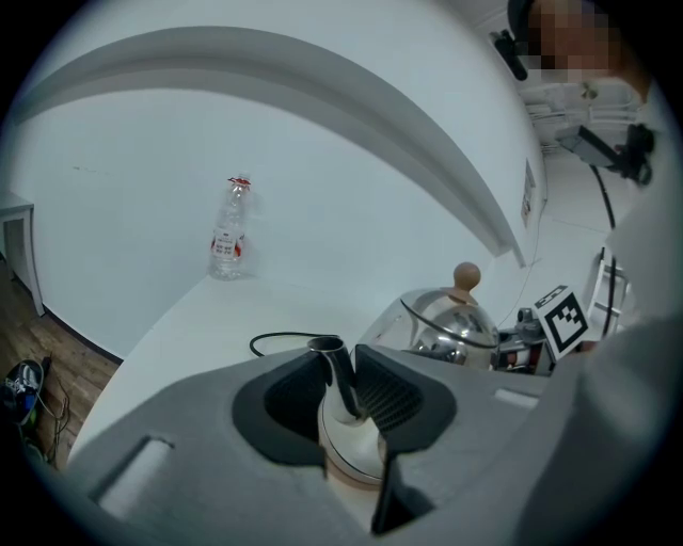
From the lens, the point at (286, 212) is about 0.474 m away.
The point at (301, 292) is at a depth of 0.533 m.
From the viewpoint of this photo, the point at (264, 134) is 0.369 m away.
Of the point at (204, 181) and the point at (451, 239), the shallower in depth is the point at (204, 181).
The estimated depth of the point at (242, 322) from the camera is 0.293 m.
